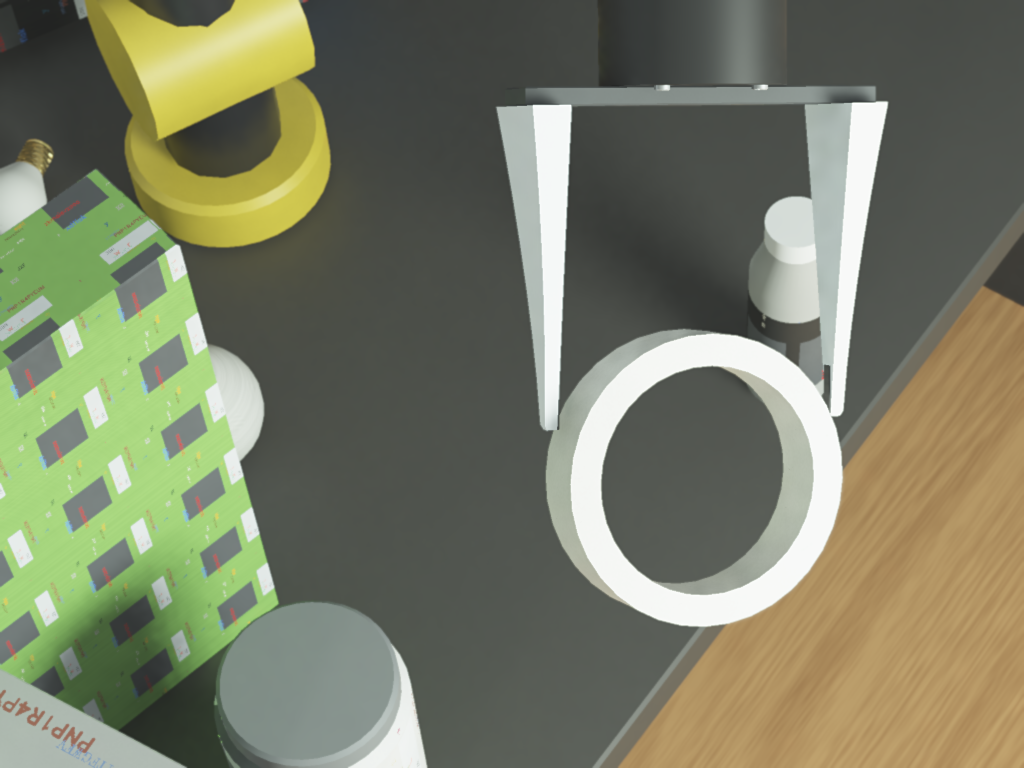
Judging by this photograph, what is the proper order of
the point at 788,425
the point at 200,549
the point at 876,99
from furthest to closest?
the point at 876,99
the point at 200,549
the point at 788,425

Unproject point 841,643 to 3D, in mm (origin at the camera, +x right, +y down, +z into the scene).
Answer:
(249, 196, 1896)

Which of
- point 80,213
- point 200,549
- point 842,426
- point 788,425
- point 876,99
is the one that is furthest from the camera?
point 876,99

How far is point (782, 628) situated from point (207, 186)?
74.1 centimetres

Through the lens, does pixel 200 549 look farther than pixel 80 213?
Yes

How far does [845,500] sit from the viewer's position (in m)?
1.964

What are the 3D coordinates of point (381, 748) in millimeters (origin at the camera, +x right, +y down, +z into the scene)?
(-54, 151, 1039)

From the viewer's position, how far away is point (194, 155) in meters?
1.320

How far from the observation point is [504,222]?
135.0 centimetres

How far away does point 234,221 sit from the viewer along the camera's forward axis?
1329 mm

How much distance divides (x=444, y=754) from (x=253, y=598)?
12.0 cm

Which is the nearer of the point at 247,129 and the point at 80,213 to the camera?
the point at 80,213

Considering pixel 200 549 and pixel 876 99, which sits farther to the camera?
pixel 876 99

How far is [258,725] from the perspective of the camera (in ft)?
3.376

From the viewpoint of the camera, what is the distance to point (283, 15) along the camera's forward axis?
1.256m

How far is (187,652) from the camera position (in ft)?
3.919

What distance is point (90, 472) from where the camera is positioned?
1040 mm

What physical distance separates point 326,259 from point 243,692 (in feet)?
1.188

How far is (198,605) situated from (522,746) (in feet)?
0.544

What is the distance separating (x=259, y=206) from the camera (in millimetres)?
1325

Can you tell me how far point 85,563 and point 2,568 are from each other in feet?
0.166

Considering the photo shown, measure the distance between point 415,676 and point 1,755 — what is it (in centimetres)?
28.9

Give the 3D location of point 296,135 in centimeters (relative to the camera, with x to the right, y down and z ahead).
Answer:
(-11.6, -13.3, 134.6)
